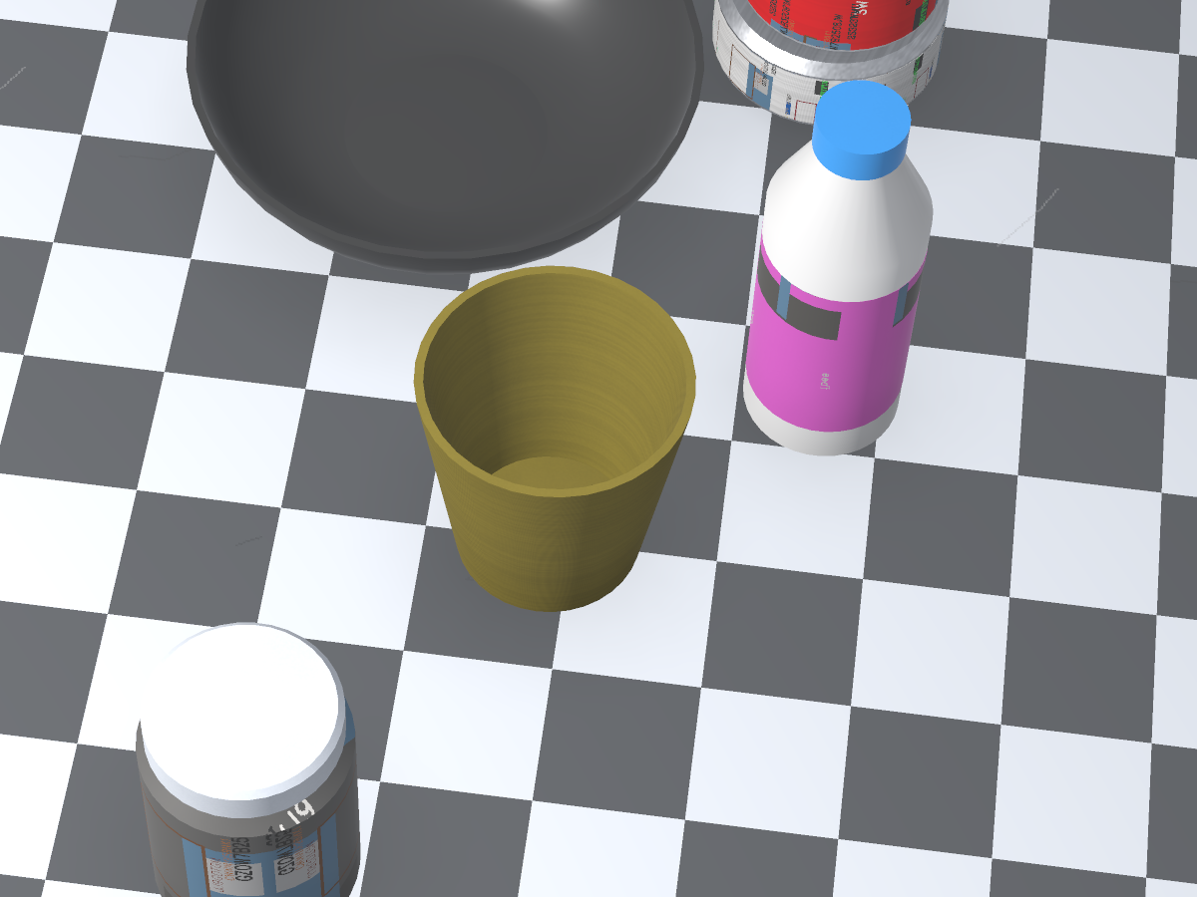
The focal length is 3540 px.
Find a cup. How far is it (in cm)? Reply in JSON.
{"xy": [553, 422], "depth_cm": 119.3}
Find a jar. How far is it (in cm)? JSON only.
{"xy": [248, 767], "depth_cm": 102.6}
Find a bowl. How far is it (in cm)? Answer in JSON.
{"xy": [445, 119], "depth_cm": 128.7}
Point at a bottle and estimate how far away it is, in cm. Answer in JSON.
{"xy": [838, 277], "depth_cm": 113.0}
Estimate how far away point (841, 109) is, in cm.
110.7
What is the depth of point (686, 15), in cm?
126.1
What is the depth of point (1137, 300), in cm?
125.7
